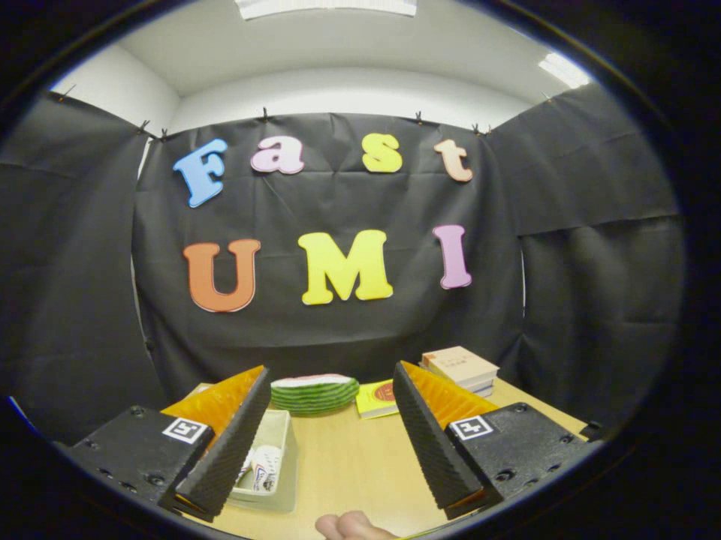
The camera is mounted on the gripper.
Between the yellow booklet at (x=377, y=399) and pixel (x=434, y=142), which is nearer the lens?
Between pixel (x=434, y=142) and the yellow booklet at (x=377, y=399), the lens is nearest to the yellow booklet at (x=377, y=399).

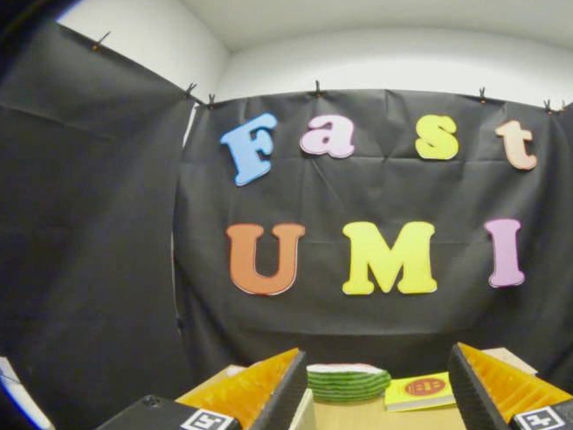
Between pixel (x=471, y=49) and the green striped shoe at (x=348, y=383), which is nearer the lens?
Between the green striped shoe at (x=348, y=383) and pixel (x=471, y=49), the lens is nearest to the green striped shoe at (x=348, y=383).

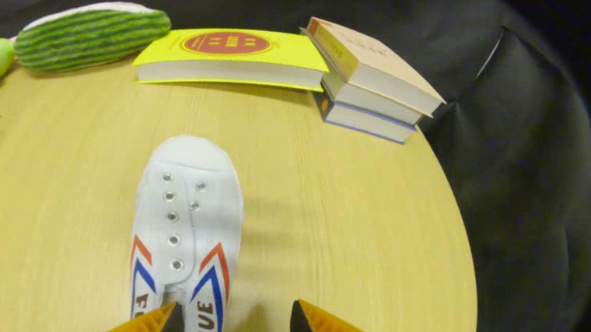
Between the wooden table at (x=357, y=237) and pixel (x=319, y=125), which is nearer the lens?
Between pixel (x=319, y=125) and the wooden table at (x=357, y=237), the lens is nearest to the wooden table at (x=357, y=237).

